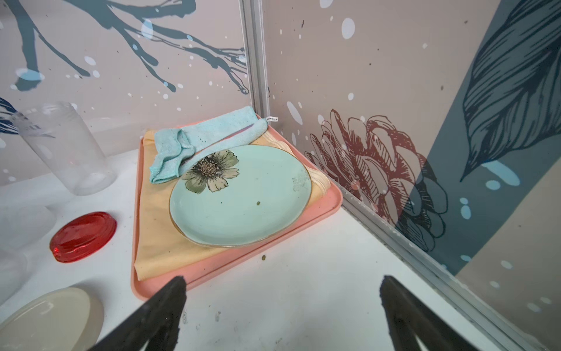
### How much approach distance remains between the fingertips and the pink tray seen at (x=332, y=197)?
about 0.183 m

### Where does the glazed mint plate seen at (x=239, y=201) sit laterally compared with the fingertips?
left: 0.062 m

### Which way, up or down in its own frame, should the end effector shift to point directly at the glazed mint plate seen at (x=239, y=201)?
down

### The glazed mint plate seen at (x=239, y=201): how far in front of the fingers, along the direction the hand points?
about 0.173 m

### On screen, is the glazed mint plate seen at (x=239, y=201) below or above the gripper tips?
above

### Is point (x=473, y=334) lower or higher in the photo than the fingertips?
lower

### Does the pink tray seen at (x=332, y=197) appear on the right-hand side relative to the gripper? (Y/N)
Y

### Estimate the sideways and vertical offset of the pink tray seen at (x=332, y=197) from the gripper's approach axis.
right: 0.074 m, down: 0.072 m

